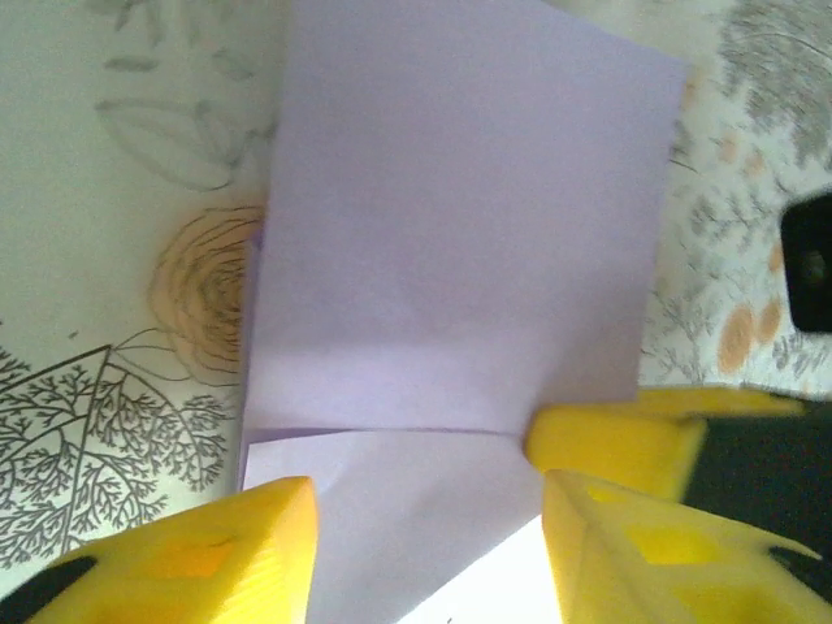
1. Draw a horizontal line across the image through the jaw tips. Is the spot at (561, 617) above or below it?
below
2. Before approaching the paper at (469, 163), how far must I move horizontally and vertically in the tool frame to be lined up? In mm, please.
right: 10 / up: 51
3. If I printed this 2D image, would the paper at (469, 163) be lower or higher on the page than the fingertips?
higher
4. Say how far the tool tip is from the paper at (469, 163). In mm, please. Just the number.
78
